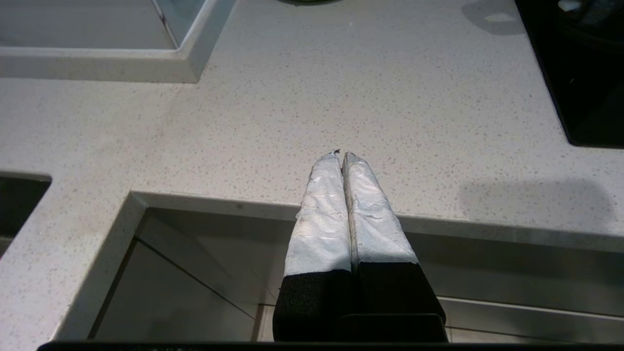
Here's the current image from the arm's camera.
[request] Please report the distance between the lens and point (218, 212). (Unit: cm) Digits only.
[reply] 37.7
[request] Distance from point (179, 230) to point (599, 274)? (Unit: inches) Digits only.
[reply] 23.2
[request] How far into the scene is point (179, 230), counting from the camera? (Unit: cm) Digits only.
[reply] 49.8
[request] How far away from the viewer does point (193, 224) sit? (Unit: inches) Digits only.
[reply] 18.3
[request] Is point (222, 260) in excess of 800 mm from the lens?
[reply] no
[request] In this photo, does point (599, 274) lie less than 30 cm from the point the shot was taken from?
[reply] no
